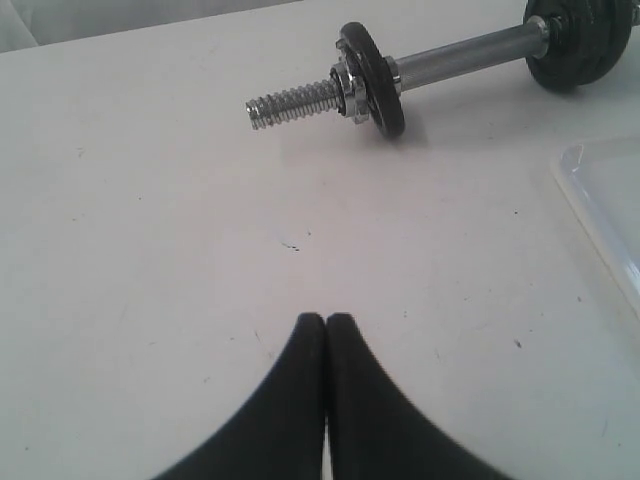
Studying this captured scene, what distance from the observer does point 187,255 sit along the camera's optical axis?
0.34m

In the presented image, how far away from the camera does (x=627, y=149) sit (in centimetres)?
34.5

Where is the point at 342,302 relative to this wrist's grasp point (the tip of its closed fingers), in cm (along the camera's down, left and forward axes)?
(1.8, -1.3, 16.9)

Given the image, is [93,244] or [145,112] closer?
[93,244]

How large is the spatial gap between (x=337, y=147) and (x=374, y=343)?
194 millimetres

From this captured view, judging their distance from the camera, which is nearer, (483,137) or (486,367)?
(486,367)

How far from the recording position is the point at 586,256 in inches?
11.27

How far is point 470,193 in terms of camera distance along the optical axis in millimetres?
342

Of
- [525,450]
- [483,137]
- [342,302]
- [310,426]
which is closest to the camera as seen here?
[310,426]

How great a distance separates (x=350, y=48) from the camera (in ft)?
1.20

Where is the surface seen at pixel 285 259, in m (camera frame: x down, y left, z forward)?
(0.027, 0.021, 0.323)

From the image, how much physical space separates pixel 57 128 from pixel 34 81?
0.16m

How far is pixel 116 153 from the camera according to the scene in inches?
18.11

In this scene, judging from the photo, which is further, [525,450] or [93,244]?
[93,244]

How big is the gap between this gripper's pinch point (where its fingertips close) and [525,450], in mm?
145

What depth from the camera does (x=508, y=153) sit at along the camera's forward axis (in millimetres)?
369

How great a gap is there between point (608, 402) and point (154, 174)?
1.170 feet

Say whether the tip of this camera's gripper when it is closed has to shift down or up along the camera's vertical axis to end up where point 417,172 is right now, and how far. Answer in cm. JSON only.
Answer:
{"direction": "up", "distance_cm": 6.6}

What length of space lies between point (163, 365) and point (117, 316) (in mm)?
55

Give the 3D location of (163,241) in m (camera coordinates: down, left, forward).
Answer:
(0.017, 0.111, 0.356)

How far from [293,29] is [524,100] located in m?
0.31

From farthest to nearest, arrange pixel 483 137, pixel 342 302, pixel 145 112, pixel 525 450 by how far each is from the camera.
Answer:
pixel 145 112 → pixel 483 137 → pixel 342 302 → pixel 525 450

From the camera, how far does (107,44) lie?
683 mm

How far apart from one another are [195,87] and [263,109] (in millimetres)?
200

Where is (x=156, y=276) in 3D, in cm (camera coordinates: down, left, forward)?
(3.9, 10.8, 33.0)

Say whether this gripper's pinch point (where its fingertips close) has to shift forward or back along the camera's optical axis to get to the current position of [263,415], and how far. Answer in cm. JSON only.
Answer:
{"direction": "back", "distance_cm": 4.5}

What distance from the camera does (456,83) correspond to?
0.45 metres
